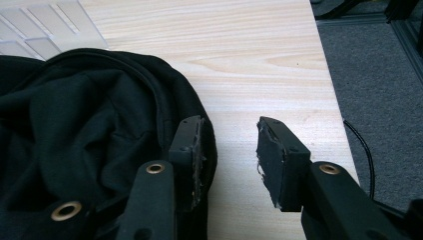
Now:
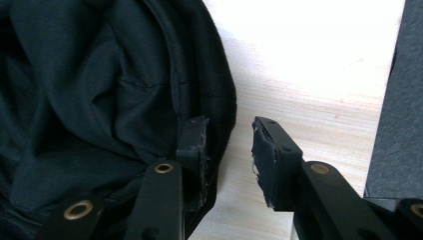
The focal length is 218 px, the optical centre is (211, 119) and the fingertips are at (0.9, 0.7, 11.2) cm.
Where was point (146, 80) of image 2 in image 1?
[135, 133]
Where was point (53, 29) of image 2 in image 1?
[64, 101]
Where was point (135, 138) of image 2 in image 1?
[119, 183]
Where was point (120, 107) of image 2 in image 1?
[108, 157]
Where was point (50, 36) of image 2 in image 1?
[59, 105]
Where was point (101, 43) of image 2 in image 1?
[100, 110]
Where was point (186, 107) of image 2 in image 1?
[169, 138]
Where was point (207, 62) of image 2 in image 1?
[186, 104]
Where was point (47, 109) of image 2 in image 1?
[34, 174]
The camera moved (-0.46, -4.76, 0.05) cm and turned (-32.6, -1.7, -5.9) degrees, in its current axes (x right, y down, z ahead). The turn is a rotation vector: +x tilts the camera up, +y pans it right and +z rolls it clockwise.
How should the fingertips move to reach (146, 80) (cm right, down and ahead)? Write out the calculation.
Same point in image 1: (135, 133)
Lens distortion: small
Corrected for the turn = (135, 133) rotated by (32.6, 1.7, 5.9) degrees = (137, -10)
Shift in y = -10 - 80 = -90 px
Pixels from centre = -10 - 119 = -129 px
Depth = (focal length * move down - pixels from centre * move ahead) / shift = (218 * (-4.76) - (-129) * 0.05) / (-90) = (-1037.68 - (-6.45)) / (-90) = -1031.23 / (-90) = 11.5 cm
Right of the camera = (x - centre x) * depth / focal length = (146 - 211) * 11.5 / 218 = -3.4 cm
Down from the camera = (y - centre y) * depth / focal length = (80 - 119) * 11.5 / 218 = -2.1 cm
From the fingertips = (right, down, depth) - fingertips = (-3.4, -2.1, 11.5) - (0.9, 0.7, 11.2) = (-4.3, -2.8, 0.3) cm
Is that point where the fingertips would close? no
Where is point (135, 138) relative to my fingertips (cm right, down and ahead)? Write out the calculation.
Same point in image 1: (119, 183)
Lens distortion: small
Corrected for the turn = (119, 183) rotated by (32.6, 1.7, 5.9) degrees = (126, 46)
Shift in y = 46 - 138 = -92 px
Pixels from centre = 46 - 119 = -73 px
Depth = (focal length * move down - pixels from centre * move ahead) / shift = (218 * (-4.76) - (-73) * 0.05) / (-92) = (-1037.68 - (-3.65)) / (-92) = -1034.03 / (-92) = 11.2 cm
Right of the camera = (x - centre x) * depth / focal length = (135 - 211) * 11.2 / 218 = -3.9 cm
Down from the camera = (y - centre y) * depth / focal length = (138 - 119) * 11.2 / 218 = 1.0 cm
From the fingertips = (right, down, depth) - fingertips = (-3.9, 1.0, 11.2) - (0.9, 0.7, 11.2) = (-4.8, 0.3, 0.0) cm
Is that point where the fingertips would close? maybe
